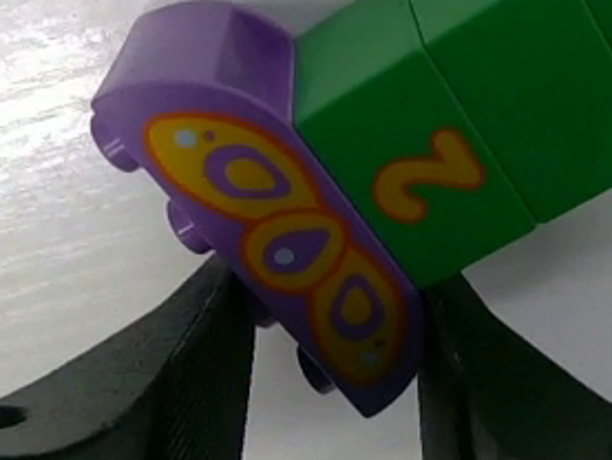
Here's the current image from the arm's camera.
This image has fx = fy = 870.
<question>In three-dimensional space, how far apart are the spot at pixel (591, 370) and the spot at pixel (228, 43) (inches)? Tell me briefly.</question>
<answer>It's about 4 inches.</answer>
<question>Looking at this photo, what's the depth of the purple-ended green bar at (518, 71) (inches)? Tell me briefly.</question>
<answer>It's about 4 inches away.</answer>
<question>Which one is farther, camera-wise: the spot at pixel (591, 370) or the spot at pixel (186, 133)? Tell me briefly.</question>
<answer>the spot at pixel (591, 370)</answer>
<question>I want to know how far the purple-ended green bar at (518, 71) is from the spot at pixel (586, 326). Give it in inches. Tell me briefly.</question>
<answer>Approximately 3 inches.</answer>
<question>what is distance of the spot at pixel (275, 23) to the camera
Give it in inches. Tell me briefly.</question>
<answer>Depth: 5 inches.</answer>
